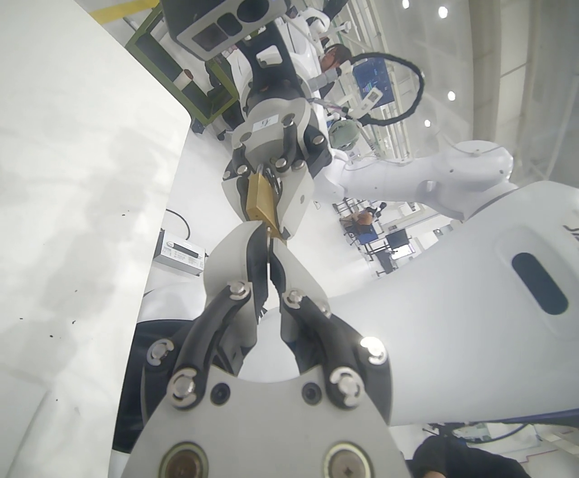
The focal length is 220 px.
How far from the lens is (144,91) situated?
421 mm

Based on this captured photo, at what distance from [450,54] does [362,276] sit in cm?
467.1

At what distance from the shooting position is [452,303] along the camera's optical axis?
25.5 centimetres

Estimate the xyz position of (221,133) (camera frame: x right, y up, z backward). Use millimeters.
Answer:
(-474, 977, -1942)

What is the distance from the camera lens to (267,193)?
0.455 ft

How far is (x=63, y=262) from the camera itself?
0.212 metres

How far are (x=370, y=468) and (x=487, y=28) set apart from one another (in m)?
5.765

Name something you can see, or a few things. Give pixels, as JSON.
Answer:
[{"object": "thin key", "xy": [269, 242]}]

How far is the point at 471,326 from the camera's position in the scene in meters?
0.232

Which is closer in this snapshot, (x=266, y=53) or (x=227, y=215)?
(x=266, y=53)

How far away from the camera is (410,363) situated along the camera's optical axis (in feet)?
0.856

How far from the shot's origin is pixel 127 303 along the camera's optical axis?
0.251 metres

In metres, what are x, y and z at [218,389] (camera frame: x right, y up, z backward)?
(-0.016, -0.042, -0.060)

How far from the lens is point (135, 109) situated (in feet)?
1.257

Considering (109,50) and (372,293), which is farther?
(109,50)

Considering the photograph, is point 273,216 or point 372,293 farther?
point 372,293

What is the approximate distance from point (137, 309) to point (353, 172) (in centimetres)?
48.0

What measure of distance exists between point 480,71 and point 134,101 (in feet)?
19.536
